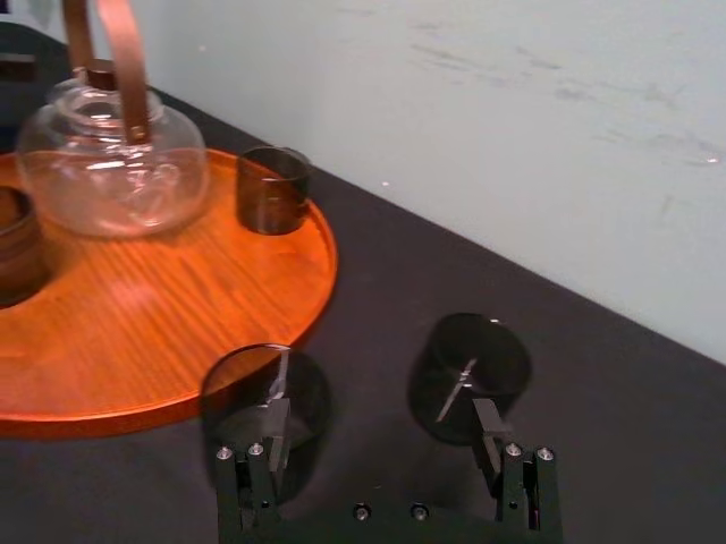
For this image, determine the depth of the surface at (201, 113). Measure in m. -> 0.59 m
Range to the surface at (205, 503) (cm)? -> 23 cm
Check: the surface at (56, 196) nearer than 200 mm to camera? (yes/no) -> no
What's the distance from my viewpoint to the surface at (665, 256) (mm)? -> 397 mm
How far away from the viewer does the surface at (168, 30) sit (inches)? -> 23 in
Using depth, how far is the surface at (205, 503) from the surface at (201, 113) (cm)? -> 52 cm
